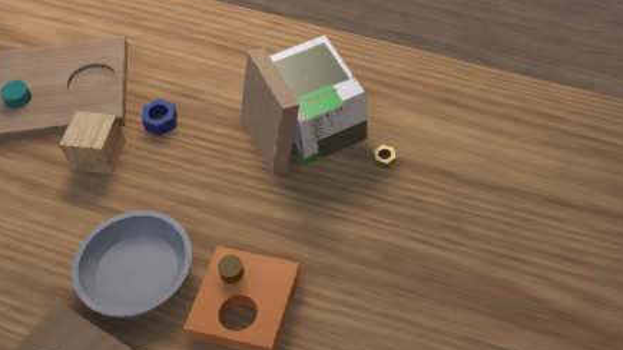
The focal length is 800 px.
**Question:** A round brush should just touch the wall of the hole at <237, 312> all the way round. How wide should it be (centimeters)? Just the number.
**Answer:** 2.7

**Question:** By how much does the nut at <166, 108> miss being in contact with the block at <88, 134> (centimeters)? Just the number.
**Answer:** 1.8

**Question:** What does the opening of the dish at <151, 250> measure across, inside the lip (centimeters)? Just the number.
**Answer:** 7.5

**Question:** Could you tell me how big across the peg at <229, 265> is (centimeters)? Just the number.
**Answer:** 1.7

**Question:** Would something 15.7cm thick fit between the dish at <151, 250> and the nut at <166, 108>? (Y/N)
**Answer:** N.

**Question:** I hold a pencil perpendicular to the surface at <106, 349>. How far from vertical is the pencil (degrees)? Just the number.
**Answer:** 0

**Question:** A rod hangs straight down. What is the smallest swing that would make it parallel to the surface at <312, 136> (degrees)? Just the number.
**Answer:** 0

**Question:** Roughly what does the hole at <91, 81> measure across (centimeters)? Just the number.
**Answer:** 4.1

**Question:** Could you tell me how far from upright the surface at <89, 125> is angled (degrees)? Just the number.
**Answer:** 90

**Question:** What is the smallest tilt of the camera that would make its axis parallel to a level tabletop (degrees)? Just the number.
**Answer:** 55

